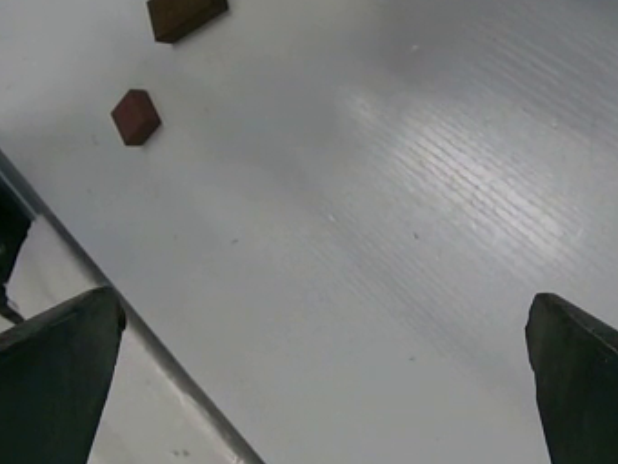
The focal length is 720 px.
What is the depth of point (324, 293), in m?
0.429
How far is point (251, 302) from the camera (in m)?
0.466
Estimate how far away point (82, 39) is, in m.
0.551
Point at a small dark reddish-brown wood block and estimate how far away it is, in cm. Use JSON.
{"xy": [137, 119], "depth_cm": 49.9}
